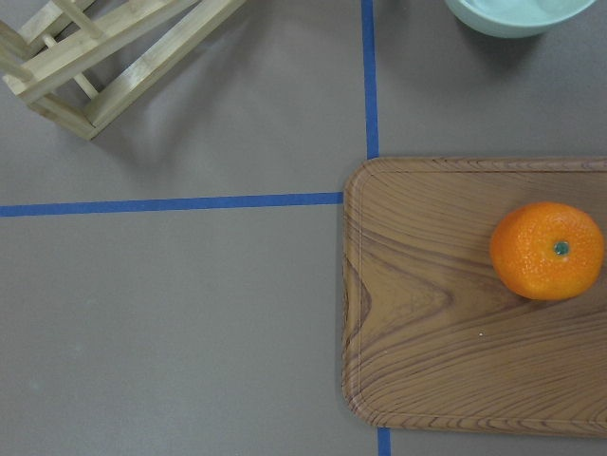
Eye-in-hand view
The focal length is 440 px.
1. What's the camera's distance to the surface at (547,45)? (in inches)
around 14.6 inches
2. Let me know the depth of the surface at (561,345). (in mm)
around 337 millimeters
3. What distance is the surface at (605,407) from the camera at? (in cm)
around 33.1 centimeters
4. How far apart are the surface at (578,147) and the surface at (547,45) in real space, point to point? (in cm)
around 9.1 centimeters
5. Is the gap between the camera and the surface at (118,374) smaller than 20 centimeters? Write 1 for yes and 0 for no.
0
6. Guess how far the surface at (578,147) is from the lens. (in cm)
around 36.1 centimeters
